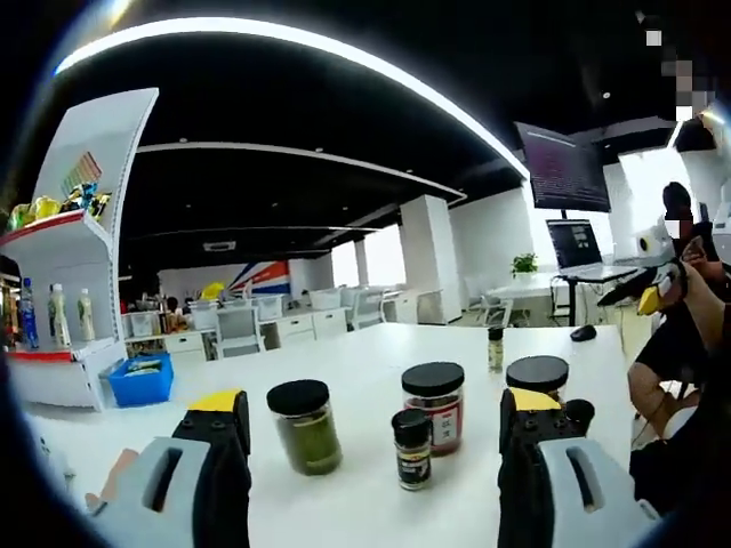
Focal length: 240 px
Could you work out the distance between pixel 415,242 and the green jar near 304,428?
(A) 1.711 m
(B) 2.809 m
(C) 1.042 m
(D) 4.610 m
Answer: D
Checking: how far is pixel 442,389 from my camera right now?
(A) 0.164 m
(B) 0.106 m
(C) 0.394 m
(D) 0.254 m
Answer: D
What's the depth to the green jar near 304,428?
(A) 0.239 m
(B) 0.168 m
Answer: A
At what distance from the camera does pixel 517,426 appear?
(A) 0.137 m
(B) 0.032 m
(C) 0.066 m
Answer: C
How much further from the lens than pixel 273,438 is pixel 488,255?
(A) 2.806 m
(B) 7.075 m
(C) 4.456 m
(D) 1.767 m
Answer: C
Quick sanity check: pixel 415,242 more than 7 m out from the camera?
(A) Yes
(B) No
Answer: B
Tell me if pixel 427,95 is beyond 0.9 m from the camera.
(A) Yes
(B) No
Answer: A
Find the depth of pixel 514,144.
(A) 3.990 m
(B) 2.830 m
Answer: B
